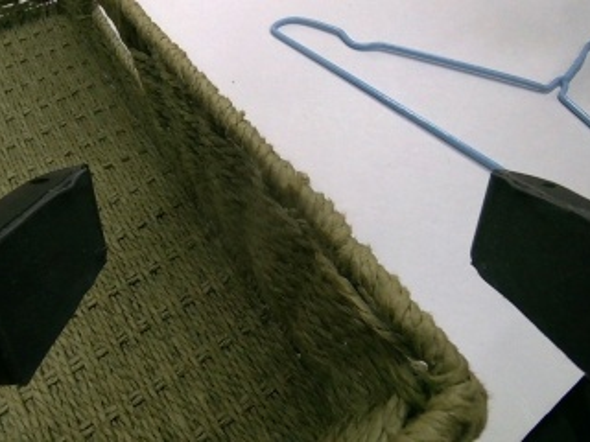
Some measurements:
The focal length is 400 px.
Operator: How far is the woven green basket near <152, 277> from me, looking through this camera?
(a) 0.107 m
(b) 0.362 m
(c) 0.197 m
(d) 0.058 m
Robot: c
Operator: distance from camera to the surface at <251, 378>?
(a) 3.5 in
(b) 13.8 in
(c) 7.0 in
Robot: c
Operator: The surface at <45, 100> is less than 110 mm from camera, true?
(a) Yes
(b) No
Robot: b
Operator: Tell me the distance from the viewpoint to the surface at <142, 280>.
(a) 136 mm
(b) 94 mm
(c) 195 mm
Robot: c
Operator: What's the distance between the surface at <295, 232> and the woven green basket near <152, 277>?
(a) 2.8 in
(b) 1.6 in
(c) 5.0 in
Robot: c
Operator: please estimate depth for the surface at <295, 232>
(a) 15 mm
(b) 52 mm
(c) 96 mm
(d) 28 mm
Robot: c
